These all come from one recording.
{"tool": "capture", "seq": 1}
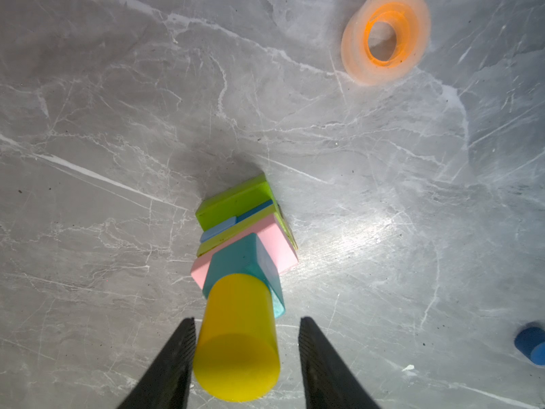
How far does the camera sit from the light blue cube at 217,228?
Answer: ~16.7cm.
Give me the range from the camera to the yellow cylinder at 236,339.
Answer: ~7.4cm.
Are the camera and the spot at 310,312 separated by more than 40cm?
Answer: No.
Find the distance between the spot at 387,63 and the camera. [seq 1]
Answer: ~16.6cm.
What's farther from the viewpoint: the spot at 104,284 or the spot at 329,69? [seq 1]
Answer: The spot at 104,284.
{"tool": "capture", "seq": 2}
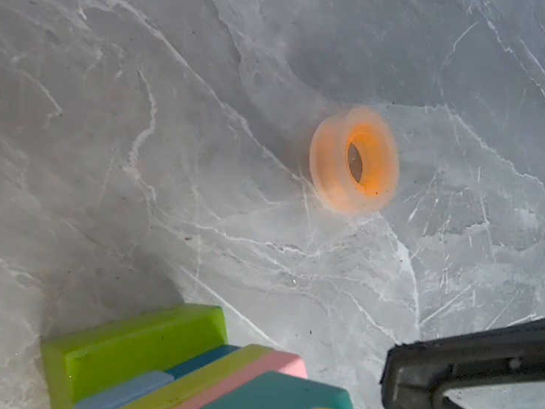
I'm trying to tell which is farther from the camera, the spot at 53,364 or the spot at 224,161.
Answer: The spot at 224,161.
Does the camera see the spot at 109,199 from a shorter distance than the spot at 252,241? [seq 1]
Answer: No.
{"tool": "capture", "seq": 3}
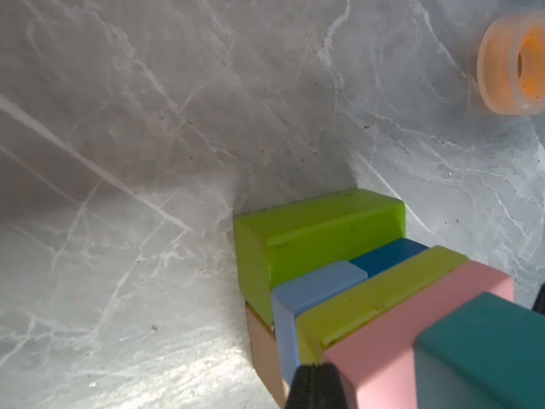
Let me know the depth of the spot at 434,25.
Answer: ~17.7cm.
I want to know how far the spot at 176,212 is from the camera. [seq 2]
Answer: ~21.4cm.
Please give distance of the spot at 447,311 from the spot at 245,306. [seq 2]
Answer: ~16.6cm.
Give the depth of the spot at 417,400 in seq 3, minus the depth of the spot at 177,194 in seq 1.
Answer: -9.7cm.
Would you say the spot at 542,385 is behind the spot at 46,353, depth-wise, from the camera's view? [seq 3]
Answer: No.
